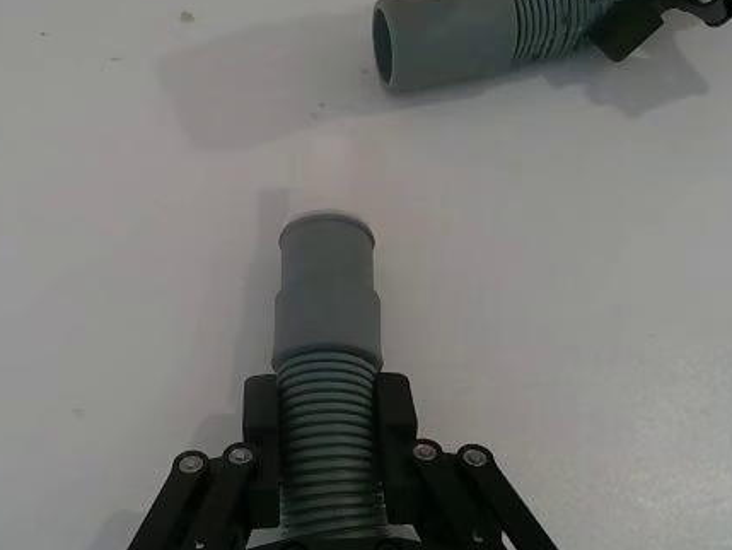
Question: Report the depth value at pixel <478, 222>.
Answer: 21.6 cm.

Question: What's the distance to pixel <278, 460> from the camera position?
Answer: I'd say 14.9 cm.

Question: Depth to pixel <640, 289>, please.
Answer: 20.1 cm.

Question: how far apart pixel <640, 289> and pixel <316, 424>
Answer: I get 10.7 cm.

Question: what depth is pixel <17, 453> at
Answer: Depth: 18.7 cm.

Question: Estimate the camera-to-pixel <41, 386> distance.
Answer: It's about 19.6 cm away.

